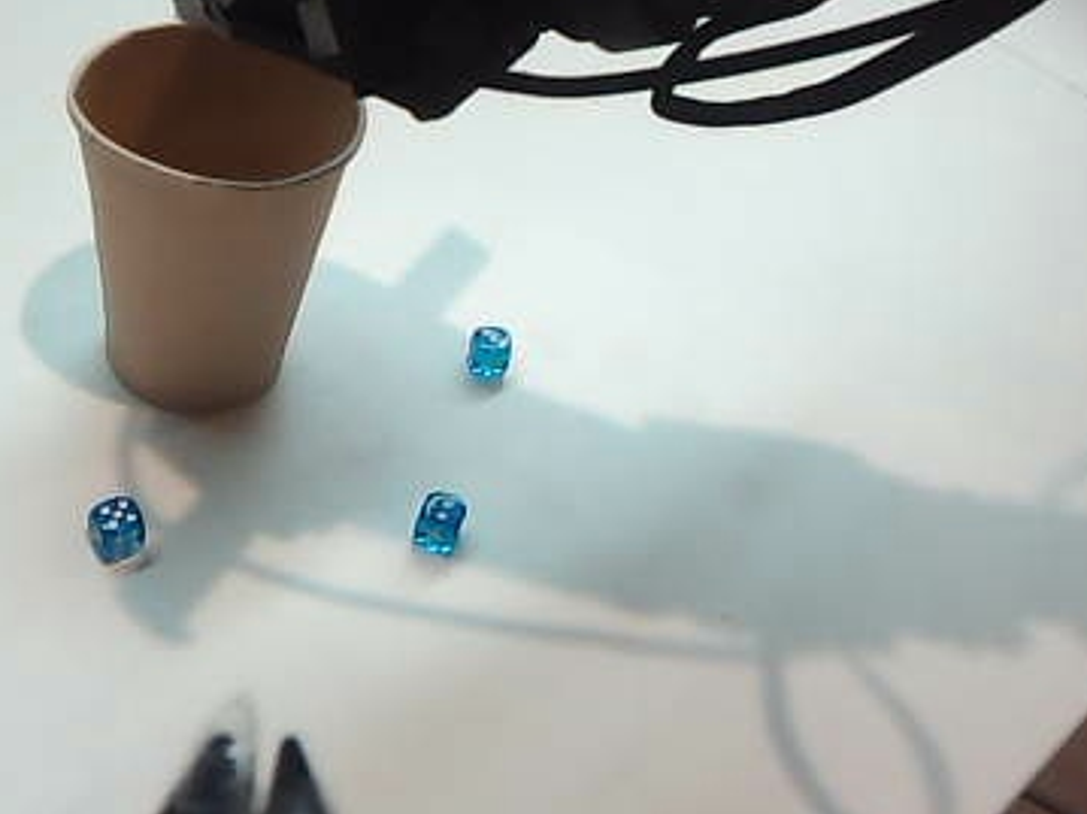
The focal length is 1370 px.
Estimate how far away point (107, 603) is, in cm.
34.2
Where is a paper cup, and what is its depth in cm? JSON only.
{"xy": [219, 146], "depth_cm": 39.6}
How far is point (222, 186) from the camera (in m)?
0.324
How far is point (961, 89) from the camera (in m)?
0.605
